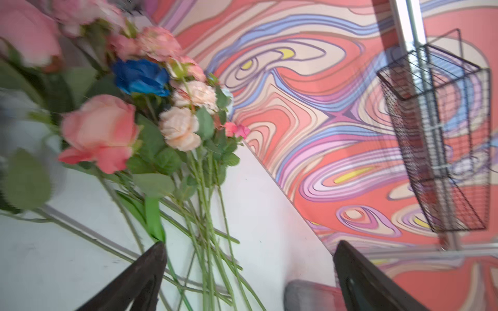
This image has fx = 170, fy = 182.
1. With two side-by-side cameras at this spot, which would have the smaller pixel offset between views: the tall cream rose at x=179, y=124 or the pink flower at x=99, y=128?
the tall cream rose
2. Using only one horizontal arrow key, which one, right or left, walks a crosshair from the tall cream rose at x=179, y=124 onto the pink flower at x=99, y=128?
left
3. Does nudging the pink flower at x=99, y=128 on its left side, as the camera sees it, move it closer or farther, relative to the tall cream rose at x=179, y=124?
closer
